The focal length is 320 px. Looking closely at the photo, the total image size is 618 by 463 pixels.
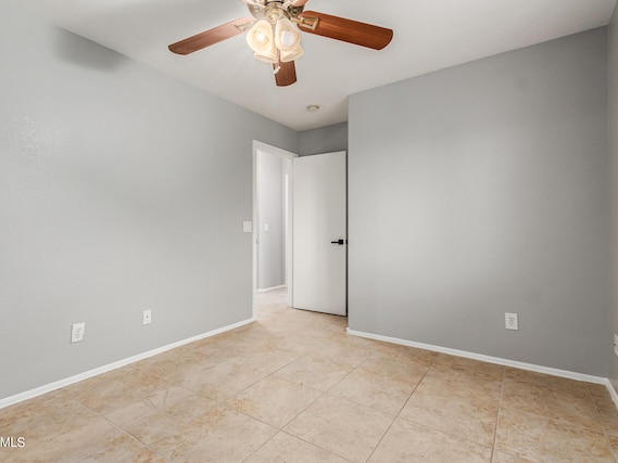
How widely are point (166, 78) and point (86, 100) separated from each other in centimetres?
77

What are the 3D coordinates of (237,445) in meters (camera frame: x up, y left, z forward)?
(-1.06, 0.36, 1.56)

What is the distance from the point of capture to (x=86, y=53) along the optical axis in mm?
2246

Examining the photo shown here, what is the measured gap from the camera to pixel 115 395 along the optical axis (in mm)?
2006

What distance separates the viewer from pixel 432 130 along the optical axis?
9.39ft

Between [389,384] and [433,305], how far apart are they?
36.9 inches

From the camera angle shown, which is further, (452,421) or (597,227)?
(597,227)

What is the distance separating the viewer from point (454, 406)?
1958mm

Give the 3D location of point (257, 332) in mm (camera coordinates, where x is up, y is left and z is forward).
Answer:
(-1058, 542, 3293)

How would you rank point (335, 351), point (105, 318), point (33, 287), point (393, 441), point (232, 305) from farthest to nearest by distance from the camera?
point (232, 305)
point (335, 351)
point (105, 318)
point (33, 287)
point (393, 441)

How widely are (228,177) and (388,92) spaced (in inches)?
71.8

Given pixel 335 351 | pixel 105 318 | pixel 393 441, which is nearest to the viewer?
pixel 393 441

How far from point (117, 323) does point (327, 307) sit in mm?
2426

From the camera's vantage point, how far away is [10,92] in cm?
190

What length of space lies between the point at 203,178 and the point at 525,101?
282 centimetres

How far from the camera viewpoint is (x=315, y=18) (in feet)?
5.28

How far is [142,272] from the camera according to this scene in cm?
261

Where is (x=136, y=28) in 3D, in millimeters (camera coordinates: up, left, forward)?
(1408, 1202, 2145)

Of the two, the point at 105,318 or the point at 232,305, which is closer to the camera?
the point at 105,318

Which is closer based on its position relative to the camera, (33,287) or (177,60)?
(33,287)

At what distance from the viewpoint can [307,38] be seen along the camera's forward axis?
7.50 feet

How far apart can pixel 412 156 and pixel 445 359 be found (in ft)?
5.86

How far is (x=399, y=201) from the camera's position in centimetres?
302
